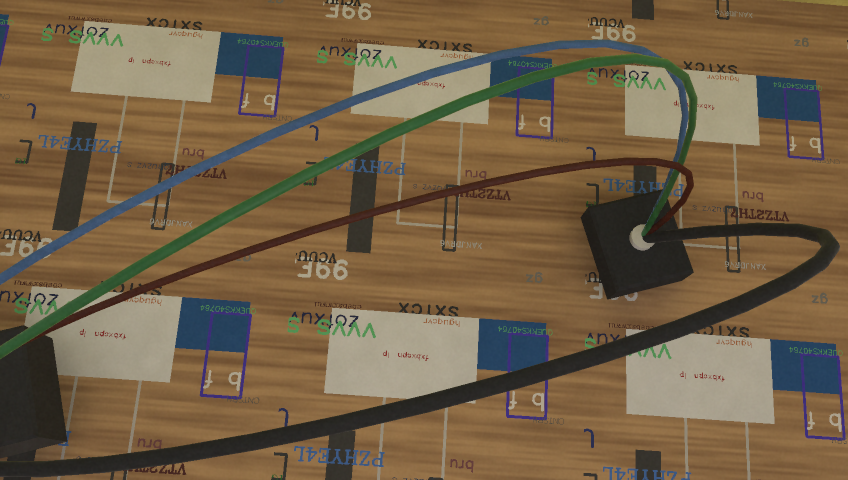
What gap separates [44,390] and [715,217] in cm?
44.2

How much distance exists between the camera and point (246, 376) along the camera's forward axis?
0.536m

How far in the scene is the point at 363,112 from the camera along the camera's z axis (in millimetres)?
590

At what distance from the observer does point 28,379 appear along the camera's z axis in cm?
48.1

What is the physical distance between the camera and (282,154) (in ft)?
1.898

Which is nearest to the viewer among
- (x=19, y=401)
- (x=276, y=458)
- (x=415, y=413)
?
(x=415, y=413)

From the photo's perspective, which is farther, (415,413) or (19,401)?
(19,401)

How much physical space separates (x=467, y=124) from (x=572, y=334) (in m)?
0.161

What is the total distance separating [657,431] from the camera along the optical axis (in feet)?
1.767

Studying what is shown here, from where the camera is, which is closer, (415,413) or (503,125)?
(415,413)

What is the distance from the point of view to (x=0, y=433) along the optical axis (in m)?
0.471

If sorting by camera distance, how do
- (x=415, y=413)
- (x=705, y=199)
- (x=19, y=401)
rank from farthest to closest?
(x=705, y=199)
(x=19, y=401)
(x=415, y=413)

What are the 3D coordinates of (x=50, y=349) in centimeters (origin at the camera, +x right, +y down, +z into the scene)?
(-23.1, 6.8, 52.6)

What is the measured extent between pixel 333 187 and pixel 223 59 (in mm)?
123

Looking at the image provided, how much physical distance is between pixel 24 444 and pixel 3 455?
0.031 metres

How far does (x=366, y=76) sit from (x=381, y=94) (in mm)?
276

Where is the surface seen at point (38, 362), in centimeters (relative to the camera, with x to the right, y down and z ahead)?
(-22.7, 7.2, 50.0)

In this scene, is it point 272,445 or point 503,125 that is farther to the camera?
point 503,125

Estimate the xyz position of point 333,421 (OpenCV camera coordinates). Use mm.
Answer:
(-36, 73, 343)

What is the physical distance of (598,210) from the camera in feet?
1.805

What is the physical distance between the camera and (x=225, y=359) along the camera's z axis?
53.8 cm

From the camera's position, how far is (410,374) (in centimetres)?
54.1

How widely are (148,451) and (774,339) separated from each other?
15.75 inches
